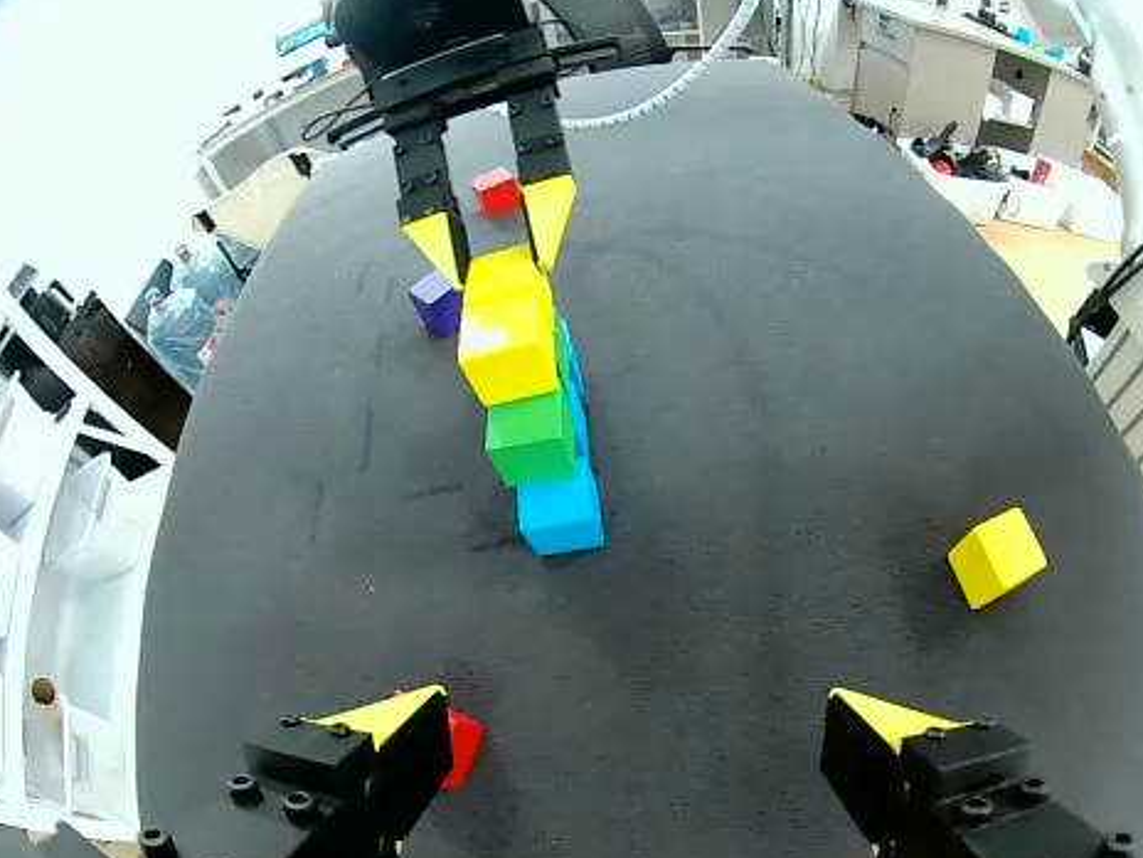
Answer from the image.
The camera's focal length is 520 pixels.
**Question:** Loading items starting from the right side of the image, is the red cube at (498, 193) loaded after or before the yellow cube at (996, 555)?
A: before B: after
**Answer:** B

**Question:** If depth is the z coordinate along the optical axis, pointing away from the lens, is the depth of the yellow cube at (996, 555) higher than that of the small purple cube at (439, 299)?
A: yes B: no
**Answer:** B

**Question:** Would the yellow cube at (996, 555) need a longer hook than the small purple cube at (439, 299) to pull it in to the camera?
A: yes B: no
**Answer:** B

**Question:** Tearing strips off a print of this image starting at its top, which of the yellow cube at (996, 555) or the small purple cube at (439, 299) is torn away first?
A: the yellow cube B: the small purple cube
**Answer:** B

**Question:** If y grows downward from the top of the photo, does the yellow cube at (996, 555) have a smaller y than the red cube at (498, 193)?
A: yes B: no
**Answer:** B

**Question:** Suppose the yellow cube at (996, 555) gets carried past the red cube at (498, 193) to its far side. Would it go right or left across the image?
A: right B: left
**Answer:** B

